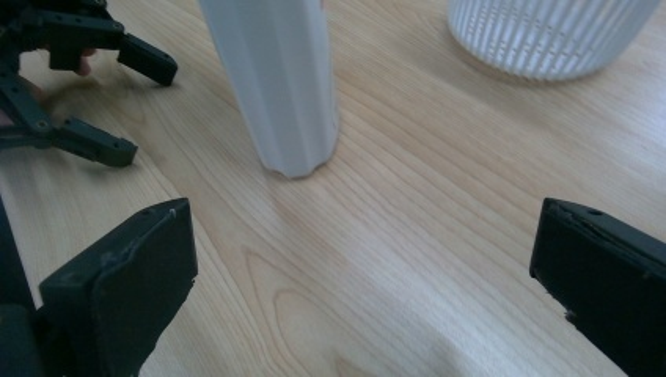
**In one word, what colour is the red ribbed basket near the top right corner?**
White

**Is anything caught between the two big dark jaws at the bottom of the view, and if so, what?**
No, nothing

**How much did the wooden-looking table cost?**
Can't tell from the photo

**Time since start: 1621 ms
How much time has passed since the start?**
1621 ms

**Compare the surface at [658, 134] with the spot at [275, 80]: which one is closer to the camera?**
It looks like the spot at [275, 80] is nearer.

